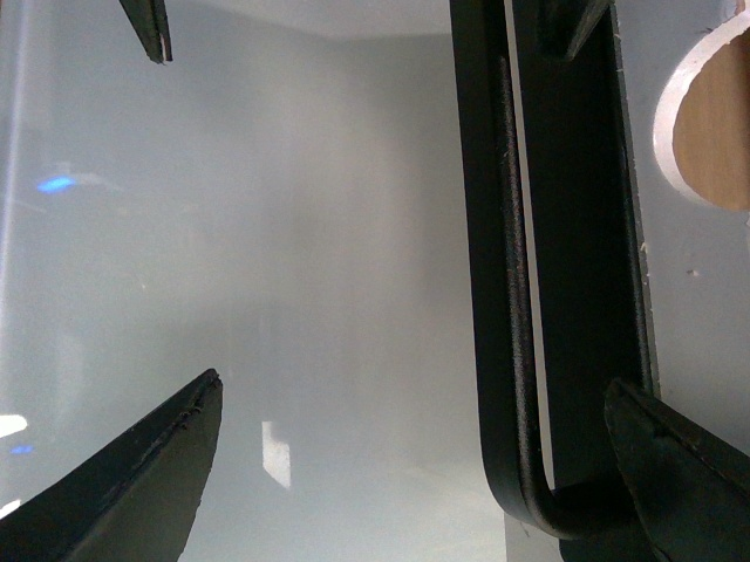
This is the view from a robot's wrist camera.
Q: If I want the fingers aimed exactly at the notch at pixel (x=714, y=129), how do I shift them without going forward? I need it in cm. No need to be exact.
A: Right: 15 cm, then up: 3 cm
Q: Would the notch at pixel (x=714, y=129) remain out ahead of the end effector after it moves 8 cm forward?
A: Yes
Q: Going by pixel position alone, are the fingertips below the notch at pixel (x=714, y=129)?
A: Yes
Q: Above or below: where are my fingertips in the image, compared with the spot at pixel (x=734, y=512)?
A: Above
